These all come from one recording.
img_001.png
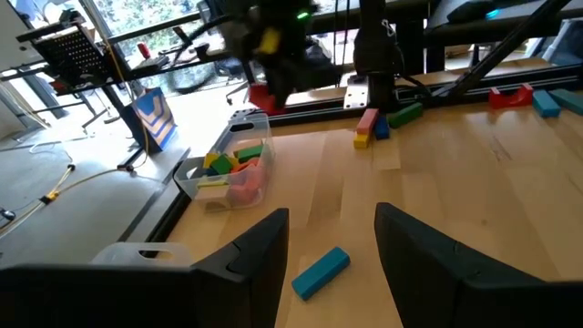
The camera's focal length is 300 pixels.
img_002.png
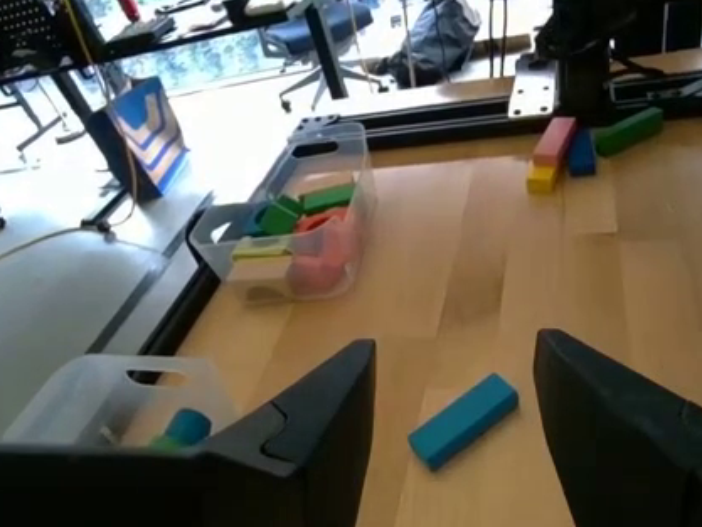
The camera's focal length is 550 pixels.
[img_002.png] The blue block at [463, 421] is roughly 0.029 metres across.
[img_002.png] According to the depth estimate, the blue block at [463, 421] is 0.352 metres from the camera.
